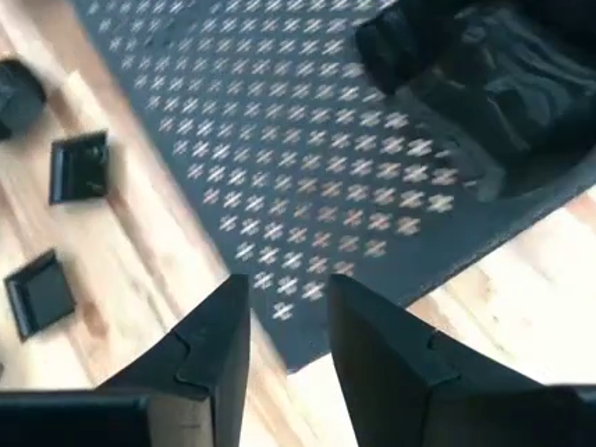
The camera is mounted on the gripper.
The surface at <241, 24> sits 225 millimeters from the camera.
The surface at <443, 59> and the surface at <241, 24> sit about 100 millimeters from each other.
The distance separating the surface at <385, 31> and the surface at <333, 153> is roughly 56 millimeters.
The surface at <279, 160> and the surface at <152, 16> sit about 117 millimeters from each other.
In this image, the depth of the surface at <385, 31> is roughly 195 millimeters.
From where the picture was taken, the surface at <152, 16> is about 239 millimeters away.
